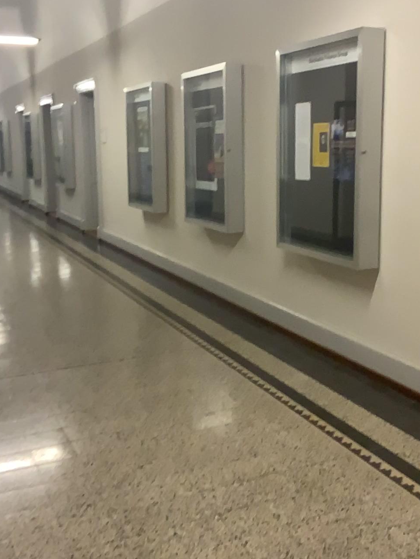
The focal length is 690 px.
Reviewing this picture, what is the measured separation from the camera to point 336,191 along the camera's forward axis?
462 cm

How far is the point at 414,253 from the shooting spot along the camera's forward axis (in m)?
4.07

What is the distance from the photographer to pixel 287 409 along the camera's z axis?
13.1 feet

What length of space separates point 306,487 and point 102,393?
1642 millimetres

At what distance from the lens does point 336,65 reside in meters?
4.49

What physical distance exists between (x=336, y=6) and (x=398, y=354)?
2305 millimetres

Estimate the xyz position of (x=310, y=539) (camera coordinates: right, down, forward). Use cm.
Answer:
(39, 99, 270)

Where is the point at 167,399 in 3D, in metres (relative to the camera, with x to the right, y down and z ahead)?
(-0.25, 0.71, 4.20)

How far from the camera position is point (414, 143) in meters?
3.96

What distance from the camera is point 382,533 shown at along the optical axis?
8.96ft

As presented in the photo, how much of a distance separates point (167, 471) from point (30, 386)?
1.48 meters

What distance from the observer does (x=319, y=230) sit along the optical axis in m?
4.83

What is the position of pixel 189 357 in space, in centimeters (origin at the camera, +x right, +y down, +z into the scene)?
(-14, 56, 504)

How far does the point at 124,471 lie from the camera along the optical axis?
330 centimetres

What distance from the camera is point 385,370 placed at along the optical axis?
4.41 meters
